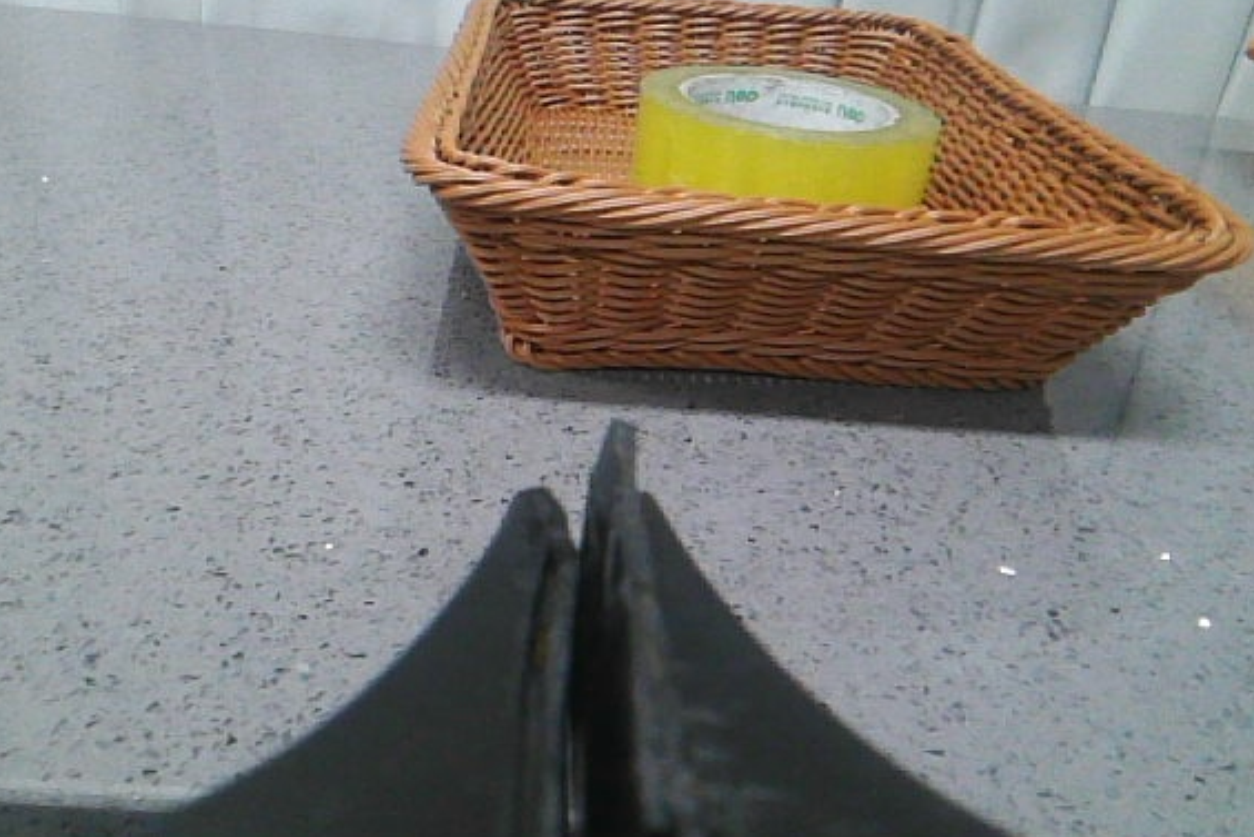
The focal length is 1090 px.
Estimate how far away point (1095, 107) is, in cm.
77.8
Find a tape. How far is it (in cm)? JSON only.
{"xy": [784, 136], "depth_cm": 36.1}
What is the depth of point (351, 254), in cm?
40.4
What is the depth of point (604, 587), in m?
0.10
